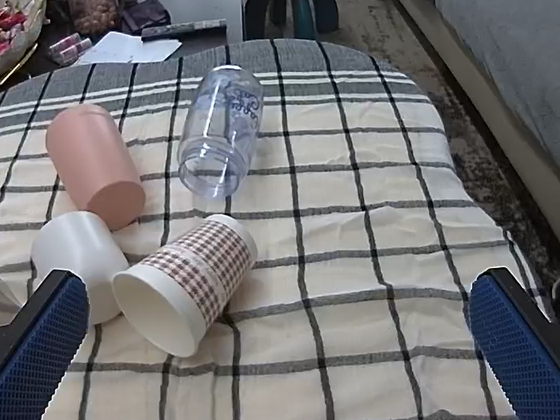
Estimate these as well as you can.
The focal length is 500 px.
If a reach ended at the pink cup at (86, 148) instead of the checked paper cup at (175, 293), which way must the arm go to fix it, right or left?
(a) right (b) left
a

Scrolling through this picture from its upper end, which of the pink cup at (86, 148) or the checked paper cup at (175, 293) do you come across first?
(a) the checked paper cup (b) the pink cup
b

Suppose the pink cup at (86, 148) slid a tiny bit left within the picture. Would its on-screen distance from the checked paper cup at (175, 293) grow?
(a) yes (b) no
a

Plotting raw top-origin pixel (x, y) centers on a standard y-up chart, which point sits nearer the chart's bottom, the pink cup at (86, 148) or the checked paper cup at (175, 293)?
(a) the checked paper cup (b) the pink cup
b

